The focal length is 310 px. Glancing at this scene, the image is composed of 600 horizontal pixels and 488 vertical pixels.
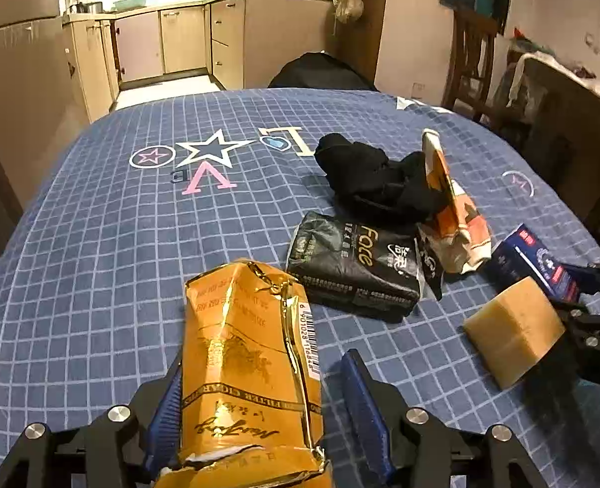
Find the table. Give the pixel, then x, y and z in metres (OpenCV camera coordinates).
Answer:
(71, 286), at (-0.120, 0.019, 0.128)

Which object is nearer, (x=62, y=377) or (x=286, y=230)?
(x=62, y=377)

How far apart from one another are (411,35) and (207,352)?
1649mm

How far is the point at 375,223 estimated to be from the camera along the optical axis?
0.171 metres

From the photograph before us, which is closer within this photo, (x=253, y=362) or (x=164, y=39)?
(x=253, y=362)

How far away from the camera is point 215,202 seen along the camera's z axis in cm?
18.5

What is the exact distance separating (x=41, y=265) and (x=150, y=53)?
2881mm

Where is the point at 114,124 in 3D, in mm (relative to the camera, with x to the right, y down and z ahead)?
(-205, -143, 283)

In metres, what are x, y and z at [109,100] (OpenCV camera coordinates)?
(-1.296, -1.061, 1.680)

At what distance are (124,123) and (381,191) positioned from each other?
0.942 ft

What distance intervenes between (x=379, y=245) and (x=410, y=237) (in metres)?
0.023

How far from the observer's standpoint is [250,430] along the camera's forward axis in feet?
0.239

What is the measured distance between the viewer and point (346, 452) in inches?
3.68

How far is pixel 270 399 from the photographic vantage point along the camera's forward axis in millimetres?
83

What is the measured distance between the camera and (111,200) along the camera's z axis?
181mm

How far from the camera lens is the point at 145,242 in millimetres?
155

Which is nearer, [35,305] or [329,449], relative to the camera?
[329,449]

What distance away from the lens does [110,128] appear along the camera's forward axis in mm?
274
